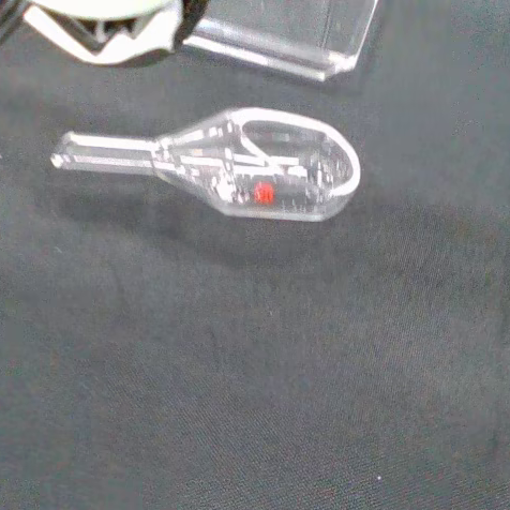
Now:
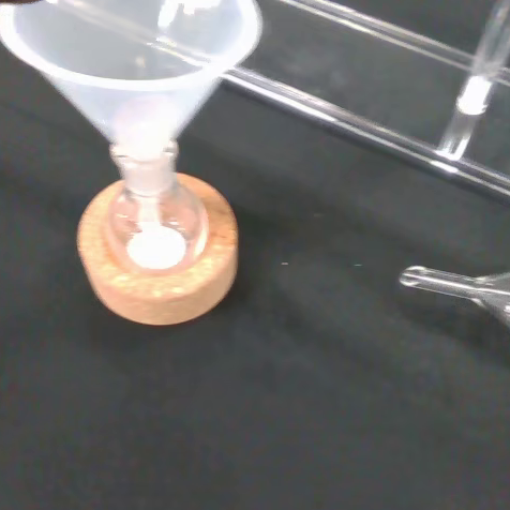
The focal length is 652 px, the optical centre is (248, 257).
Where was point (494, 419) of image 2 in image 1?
[187, 334]
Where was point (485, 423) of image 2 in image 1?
[174, 342]
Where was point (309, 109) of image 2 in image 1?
out of view
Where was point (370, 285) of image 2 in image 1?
[15, 178]
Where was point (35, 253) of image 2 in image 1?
out of view
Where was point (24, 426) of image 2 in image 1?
out of view
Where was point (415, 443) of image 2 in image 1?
[58, 388]
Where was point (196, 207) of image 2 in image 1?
out of view
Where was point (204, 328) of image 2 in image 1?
out of view
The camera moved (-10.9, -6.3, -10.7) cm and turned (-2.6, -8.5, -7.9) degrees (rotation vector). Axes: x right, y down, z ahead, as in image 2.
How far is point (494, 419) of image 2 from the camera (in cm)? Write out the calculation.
Same point in image 1: (187, 334)
Lens distortion: small
Corrected for the turn = (187, 334) rotated by (2.6, 8.5, 7.9) degrees = (276, 302)
Disparity in x = 276 - 494 = -218 px
Pixels from centre = 276 - 248 = 28 px
Depth = (focal length * move right - pixels from centre * move ahead) / disparity = (652 * (-10.9) - 28 * (-10.7)) / (-218) = (-7106.8 - (-299.6)) / (-218) = -6807.2 / (-218) = 31.2 cm
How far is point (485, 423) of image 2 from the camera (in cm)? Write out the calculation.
Same point in image 1: (174, 342)
Lens distortion: small
Corrected for the turn = (174, 342) rotated by (2.6, 8.5, 7.9) degrees = (262, 307)
Disparity in x = 262 - 485 = -223 px
Pixels from centre = 262 - 248 = 14 px
Depth = (focal length * move right - pixels from centre * move ahead) / disparity = (652 * (-10.9) - 14 * (-10.7)) / (-223) = (-7106.8 - (-149.8)) / (-223) = -6957 / (-223) = 31.2 cm
